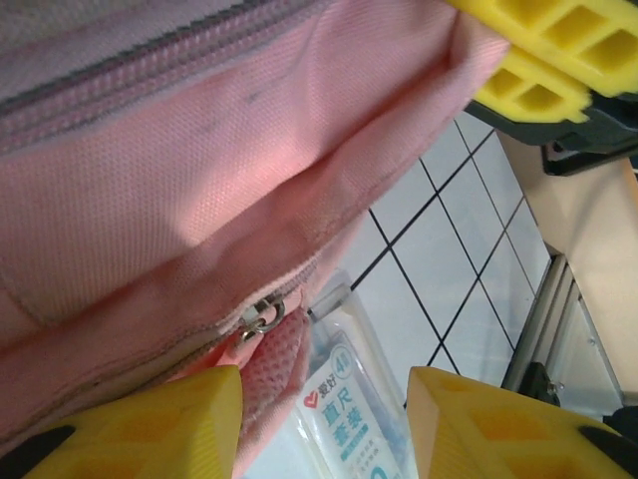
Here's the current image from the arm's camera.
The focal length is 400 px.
How much more distant from the viewpoint is the surface at (559, 132) than the surface at (154, 291)? Give it in cm. Return JSON.
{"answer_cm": 3}

does the surface at (399, 156) sit further than 20 cm away from the lens
Return JSON.
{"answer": false}

Depth reading at the surface at (346, 178)? Give it in cm. Return JSON.
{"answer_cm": 9}

Checking: how far is the surface at (358, 443) from my camera right now? Give it in cm. Return JSON.
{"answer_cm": 25}

What's the camera depth reading for the surface at (453, 270)? Give it in cm. Return JSON.
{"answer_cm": 38}

Give the depth of the surface at (545, 40) relative to the camera. Give it in cm. Return JSON.
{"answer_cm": 9}

